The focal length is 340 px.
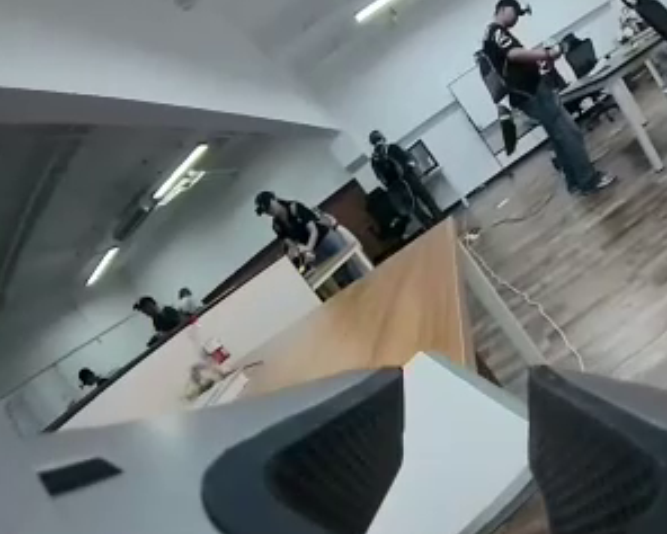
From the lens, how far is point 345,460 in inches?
3.66

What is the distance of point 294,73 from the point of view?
4534 millimetres

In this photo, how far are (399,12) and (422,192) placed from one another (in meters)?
2.769

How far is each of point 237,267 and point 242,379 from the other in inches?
207.89

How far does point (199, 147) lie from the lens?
442.4 cm

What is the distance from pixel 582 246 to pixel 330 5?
13.518 ft

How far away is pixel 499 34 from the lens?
1808mm

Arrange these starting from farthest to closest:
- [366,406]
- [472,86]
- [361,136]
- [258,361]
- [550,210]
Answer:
[361,136], [472,86], [550,210], [258,361], [366,406]

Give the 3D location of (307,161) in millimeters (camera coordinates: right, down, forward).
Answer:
(-446, -1591, 5231)

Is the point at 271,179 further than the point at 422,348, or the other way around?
the point at 271,179

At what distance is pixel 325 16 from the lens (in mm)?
3827

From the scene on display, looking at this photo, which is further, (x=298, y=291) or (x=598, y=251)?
(x=298, y=291)

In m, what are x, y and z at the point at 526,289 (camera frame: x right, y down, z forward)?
(1.045, 0.161, 1.703)

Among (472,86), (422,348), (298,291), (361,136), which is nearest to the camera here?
(422,348)

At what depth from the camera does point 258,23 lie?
11.380 ft

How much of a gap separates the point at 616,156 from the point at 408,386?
9.811 ft

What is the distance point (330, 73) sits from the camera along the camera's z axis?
4751 millimetres

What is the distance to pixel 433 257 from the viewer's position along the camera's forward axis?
684 millimetres

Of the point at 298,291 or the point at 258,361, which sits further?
the point at 298,291

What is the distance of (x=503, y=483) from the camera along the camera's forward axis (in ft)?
0.519

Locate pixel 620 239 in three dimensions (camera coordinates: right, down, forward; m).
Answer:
(1.414, -0.082, 1.307)

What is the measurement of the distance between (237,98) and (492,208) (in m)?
2.878

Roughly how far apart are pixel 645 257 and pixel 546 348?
60.8cm
